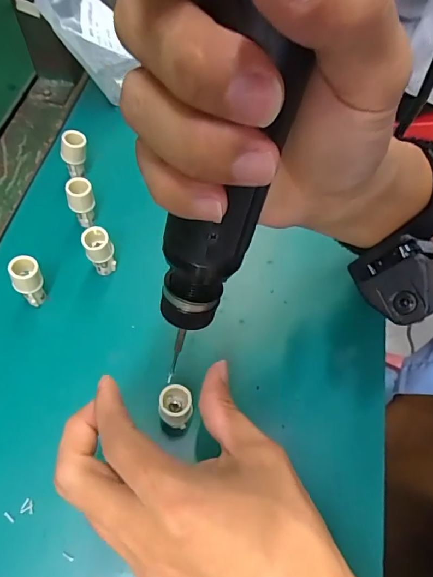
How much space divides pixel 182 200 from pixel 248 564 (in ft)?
0.442

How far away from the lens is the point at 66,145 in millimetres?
346

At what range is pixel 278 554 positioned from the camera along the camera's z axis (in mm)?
158

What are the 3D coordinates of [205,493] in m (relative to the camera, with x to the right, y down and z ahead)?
(-0.004, 0.079, 0.160)

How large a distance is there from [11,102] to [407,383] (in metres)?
0.460

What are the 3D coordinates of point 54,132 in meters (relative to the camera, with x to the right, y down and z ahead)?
(-0.155, -0.148, 0.410)

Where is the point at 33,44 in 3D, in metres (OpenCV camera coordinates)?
(-0.175, -0.232, 0.413)

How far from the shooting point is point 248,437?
195 mm

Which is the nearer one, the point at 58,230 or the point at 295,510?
the point at 295,510

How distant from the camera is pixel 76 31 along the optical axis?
1.249 feet

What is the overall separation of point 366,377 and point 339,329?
3.7 centimetres

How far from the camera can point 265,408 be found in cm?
28.7

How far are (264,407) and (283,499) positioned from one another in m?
0.116

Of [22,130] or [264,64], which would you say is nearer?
[264,64]

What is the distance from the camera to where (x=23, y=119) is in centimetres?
41.3

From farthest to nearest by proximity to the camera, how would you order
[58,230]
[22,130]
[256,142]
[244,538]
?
1. [22,130]
2. [58,230]
3. [244,538]
4. [256,142]

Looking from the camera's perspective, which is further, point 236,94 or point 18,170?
point 18,170

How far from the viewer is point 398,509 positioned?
32.0cm

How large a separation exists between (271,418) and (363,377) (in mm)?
69

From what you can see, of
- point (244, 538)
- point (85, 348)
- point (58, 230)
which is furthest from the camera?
point (58, 230)

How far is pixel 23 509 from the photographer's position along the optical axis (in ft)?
0.793

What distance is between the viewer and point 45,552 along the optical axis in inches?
9.11

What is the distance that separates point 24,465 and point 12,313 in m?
0.109
